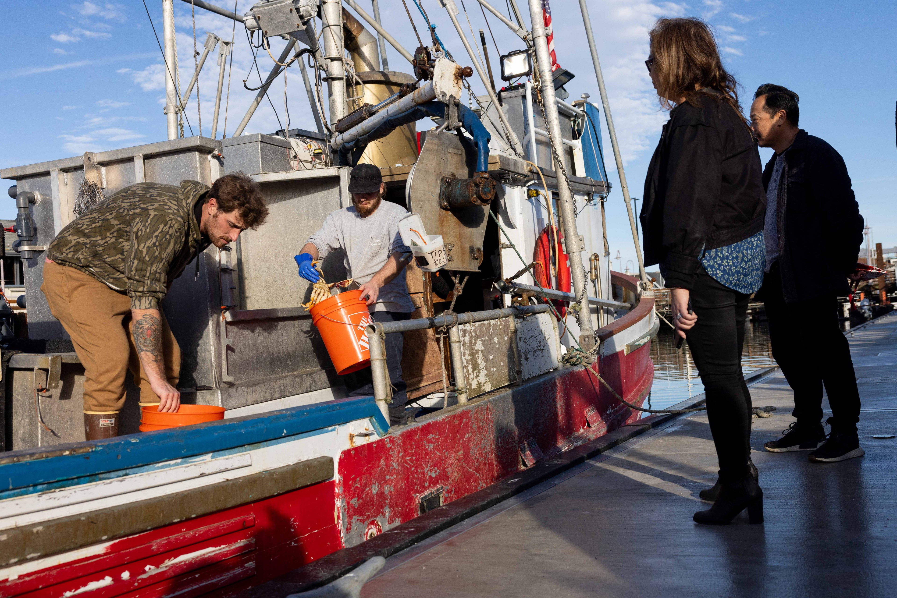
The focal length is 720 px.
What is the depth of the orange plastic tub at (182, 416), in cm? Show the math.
Opposite edges: (140, 420), (224, 408)
Physical span: about 37.3 cm
Span in the image = sqrt((224 - 140)^2 + (420 - 408)^2) = 85 px
Distance from the camera = focal length * physical span / span in the image = 720 * 37.3 / 85 = 316.0 cm
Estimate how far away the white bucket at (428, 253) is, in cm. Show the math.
Opposite edges: (411, 250), (445, 250)
Physical span: about 20.2 cm
Span in the image = 445 - 411 = 34 px
Distance from the camera = focal length * physical span / span in the image = 720 * 20.2 / 34 = 427.8 cm
